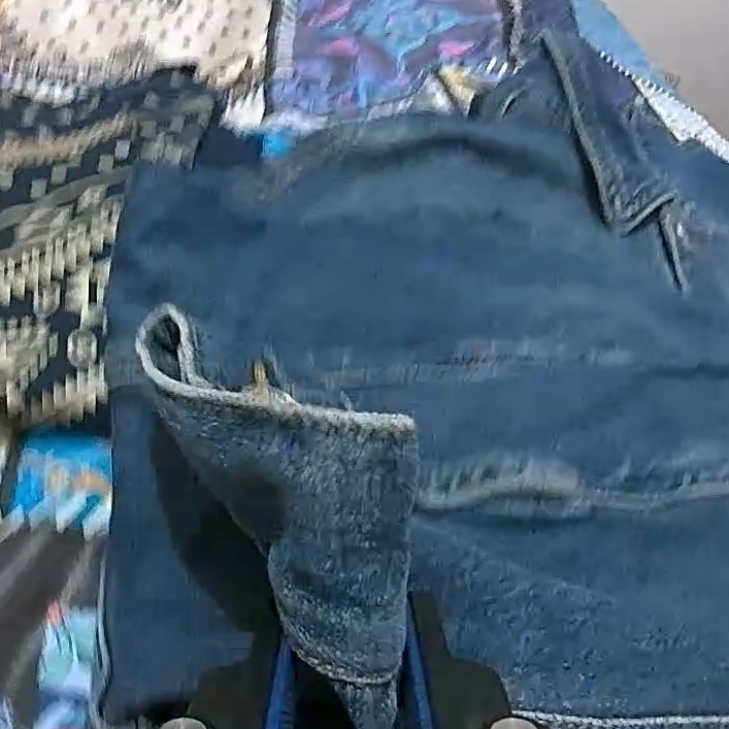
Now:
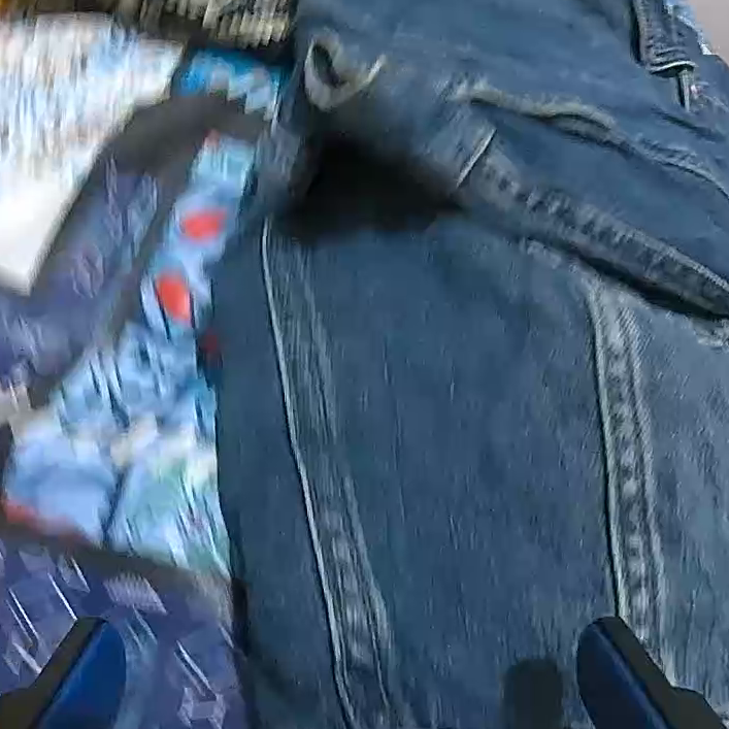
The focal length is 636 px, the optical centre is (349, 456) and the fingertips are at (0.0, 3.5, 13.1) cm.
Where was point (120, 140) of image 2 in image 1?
out of view
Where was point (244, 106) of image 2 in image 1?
[83, 536]
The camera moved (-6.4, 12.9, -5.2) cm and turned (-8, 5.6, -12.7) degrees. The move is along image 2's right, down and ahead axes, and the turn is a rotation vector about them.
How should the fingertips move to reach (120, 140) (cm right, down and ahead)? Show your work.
Same point in image 1: out of view, so can't triangulate
Depth by eye ≈ 21.2 cm
Right of the camera ≈ -8.9 cm
Down from the camera ≈ -12.2 cm
From the fingertips = (right, down, depth) − fingertips = (-8.9, -12.2, 21.2) − (0.0, 3.5, 13.1) = (-8.9, -15.7, 8.1) cm
Between the fingers? no
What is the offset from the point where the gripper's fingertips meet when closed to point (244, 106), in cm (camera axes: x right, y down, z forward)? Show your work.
Same point in image 1: (83, 536)
Lens distortion: too large to triangulate
Depth by eye ≈ 23.9 cm
Right of the camera ≈ -4.5 cm
Down from the camera ≈ -14.9 cm
From the fingertips = (right, down, depth) − fingertips = (-4.5, -14.9, 23.9) − (0.0, 3.5, 13.1) = (-4.5, -18.4, 10.8) cm
Between the fingers? no
